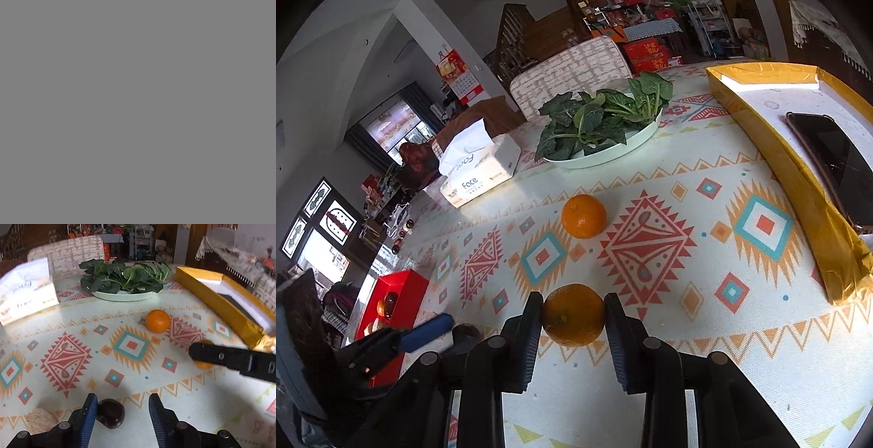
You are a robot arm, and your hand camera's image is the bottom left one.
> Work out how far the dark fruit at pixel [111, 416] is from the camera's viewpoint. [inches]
4 inches.
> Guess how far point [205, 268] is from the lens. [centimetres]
It's about 150 centimetres away.
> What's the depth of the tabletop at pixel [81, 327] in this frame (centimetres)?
22 centimetres, roughly.
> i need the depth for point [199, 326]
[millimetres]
250 millimetres from the camera.
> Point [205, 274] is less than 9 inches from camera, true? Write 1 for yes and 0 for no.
0
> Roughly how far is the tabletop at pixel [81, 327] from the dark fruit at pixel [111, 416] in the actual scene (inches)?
Straight line: 6 inches.
